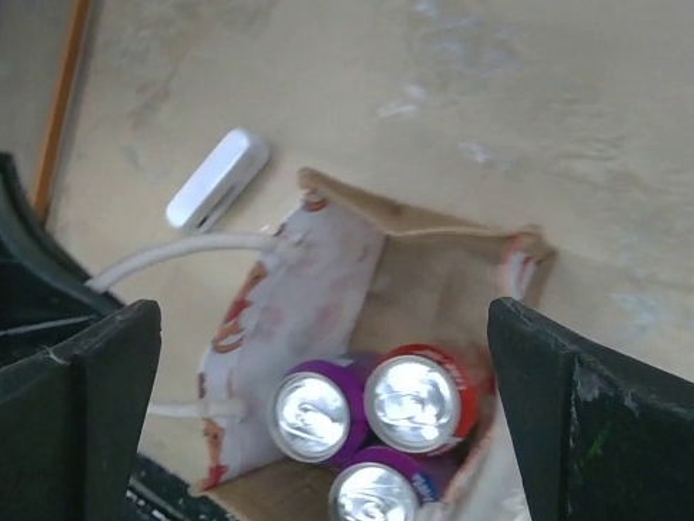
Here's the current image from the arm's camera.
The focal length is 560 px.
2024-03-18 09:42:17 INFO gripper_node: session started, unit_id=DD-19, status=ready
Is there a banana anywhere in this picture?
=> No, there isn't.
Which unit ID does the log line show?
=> DD-19
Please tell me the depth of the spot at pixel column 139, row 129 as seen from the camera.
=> 55.8cm
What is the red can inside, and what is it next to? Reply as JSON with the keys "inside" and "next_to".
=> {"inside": "paper bag", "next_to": "purple cans"}
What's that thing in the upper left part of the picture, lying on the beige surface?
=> A small white oblong object with rounded ends
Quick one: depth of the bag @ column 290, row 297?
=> 36.5cm
